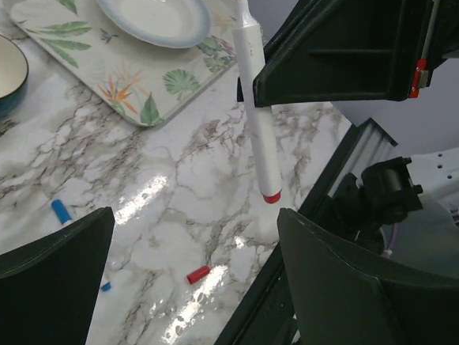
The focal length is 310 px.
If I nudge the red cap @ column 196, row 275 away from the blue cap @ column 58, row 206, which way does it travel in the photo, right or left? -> right
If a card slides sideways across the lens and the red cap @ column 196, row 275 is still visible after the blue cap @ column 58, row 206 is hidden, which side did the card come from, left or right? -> left
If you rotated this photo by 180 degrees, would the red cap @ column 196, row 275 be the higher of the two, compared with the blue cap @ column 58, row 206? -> yes
